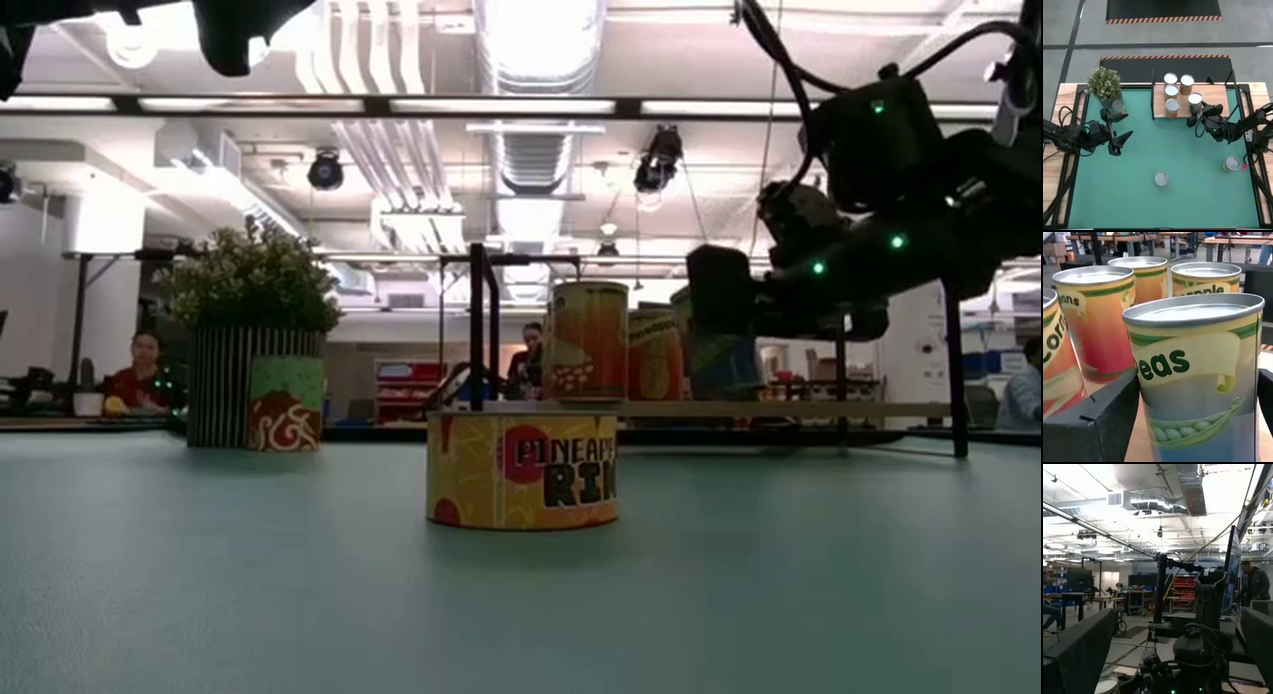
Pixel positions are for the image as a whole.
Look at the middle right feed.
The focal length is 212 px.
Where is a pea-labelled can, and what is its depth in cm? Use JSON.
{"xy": [1195, 379], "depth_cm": 8.4}
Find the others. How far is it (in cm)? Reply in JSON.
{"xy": [1098, 322], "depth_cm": 18.3}
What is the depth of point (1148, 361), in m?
0.087
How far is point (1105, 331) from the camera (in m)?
0.189
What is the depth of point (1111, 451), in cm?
7.3
